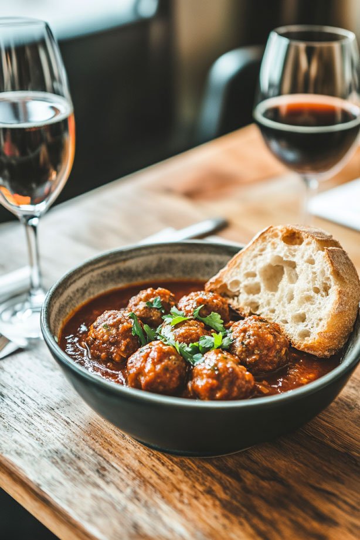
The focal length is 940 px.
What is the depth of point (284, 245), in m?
0.72
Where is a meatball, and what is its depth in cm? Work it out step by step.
Pixel: (220, 377)
Edge pixels: (191, 375), (254, 381)
Apparent size = sqrt((254 - 191)^2 + (381 - 375)^2) = 63 px
True size ≈ 4.0 cm
Depth = focal length * true size / apparent size = 940 * 4.0 / 63 = 59.7 cm
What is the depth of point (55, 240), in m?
0.92
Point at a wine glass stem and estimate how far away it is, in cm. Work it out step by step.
Pixel: (33, 257)
Edge pixels: (30, 217), (35, 300)
Apparent size = sqrt((35 - 30)^2 + (300 - 217)^2) = 83 px
True size ≈ 7.1 cm
Depth = focal length * true size / apparent size = 940 * 7.1 / 83 = 80.4 cm
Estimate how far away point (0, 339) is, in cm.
75.5
